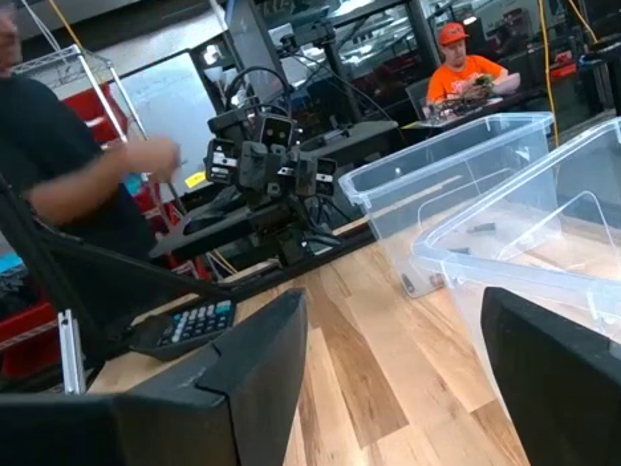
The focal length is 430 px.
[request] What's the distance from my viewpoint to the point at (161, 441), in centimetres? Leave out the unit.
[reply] 4.4
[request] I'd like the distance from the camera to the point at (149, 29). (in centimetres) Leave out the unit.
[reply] 332.2
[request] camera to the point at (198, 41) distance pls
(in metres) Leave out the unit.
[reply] 3.361
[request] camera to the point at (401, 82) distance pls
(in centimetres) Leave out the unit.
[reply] 361.4
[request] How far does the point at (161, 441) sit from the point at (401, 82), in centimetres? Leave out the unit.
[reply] 388.3
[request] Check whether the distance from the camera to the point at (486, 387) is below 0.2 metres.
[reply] no
